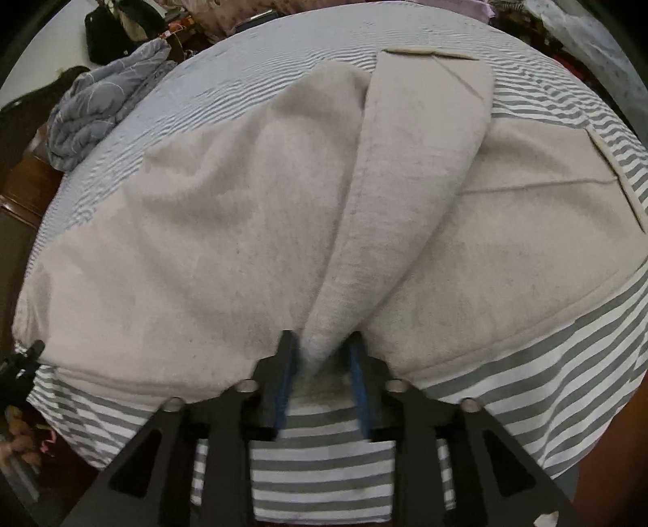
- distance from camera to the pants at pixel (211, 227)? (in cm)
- 14.0 cm
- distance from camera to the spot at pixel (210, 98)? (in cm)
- 28.3 cm
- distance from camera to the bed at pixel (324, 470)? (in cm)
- 9.1 cm
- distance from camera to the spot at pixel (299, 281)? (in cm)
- 11.8 cm
